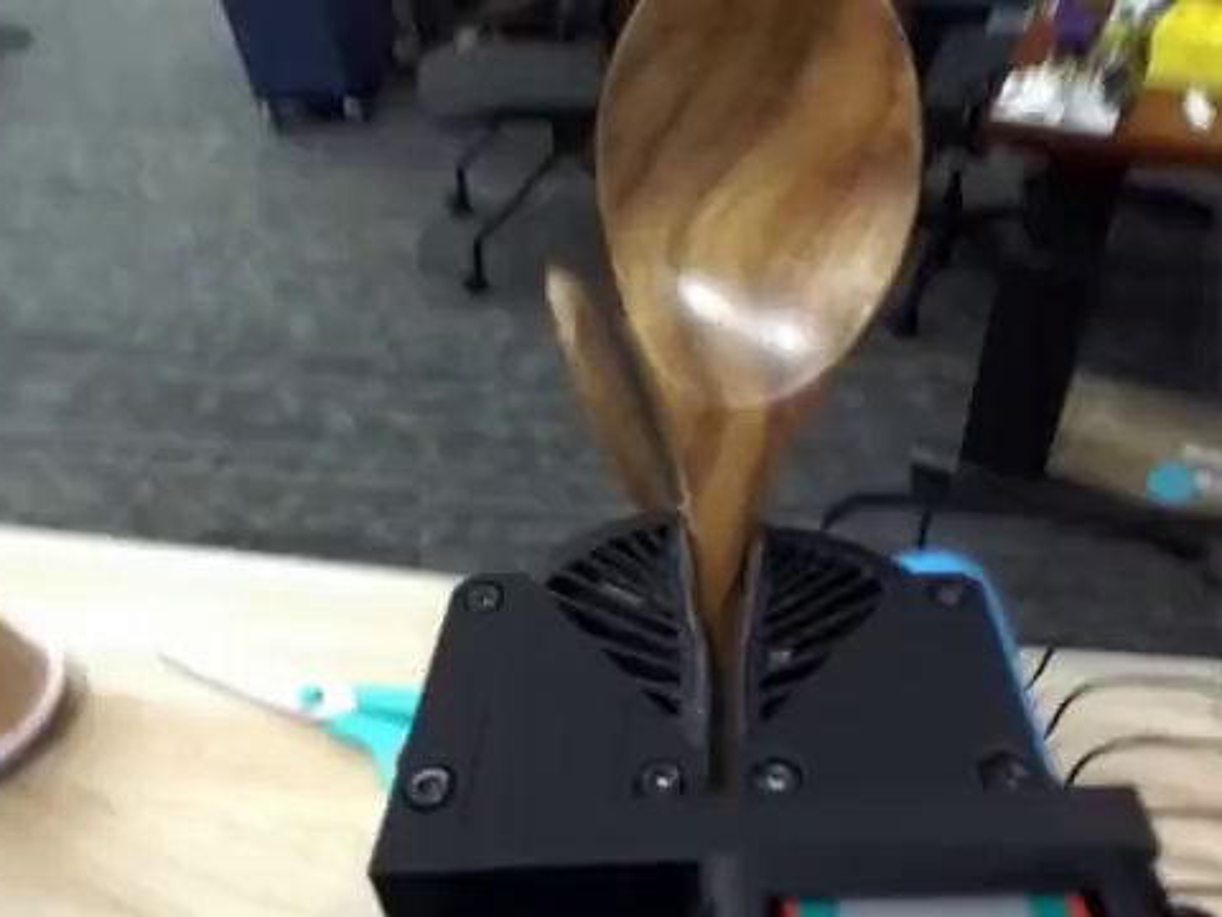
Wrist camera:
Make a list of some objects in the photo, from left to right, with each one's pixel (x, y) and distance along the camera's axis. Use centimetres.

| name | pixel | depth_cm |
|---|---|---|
| dark blue bin | [291, 52] | 295.2 |
| teal scissors | [378, 719] | 40.3 |
| black office chair | [492, 85] | 221.8 |
| black office chair | [963, 67] | 178.7 |

